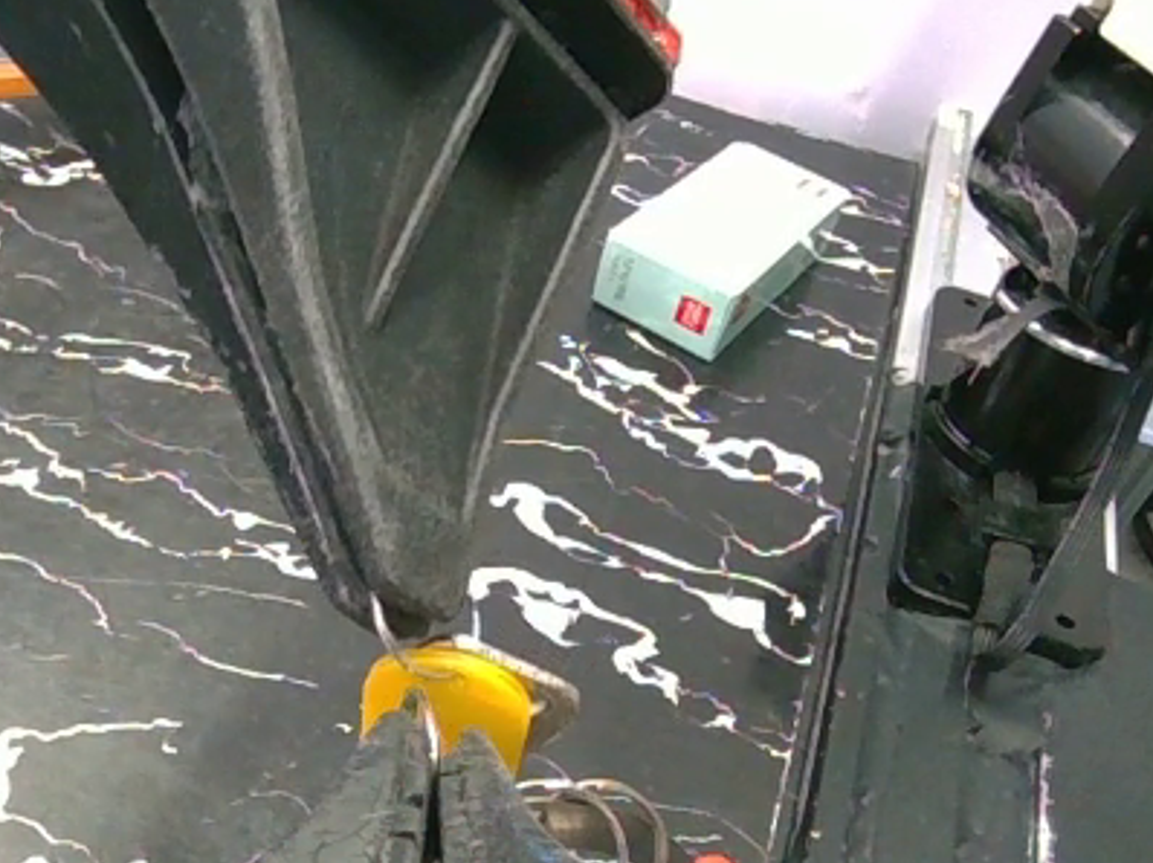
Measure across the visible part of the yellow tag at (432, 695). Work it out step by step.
True span ≈ 2.2 cm
Edges: (366, 677), (531, 722)
Span in pixels = √((531 − 366)² + (722 − 677)²) = 171 px
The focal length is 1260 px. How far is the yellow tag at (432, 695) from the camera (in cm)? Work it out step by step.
Distance = focal length × true span / span in pixels = 1260 × 2.2 / 171 = 16.2 cm
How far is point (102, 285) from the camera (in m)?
0.458
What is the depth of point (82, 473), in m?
0.390
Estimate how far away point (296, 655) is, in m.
0.353
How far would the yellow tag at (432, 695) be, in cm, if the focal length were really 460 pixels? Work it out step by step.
Distance = focal length × true span / span in pixels = 460 × 2.2 / 171 = 5.9 cm
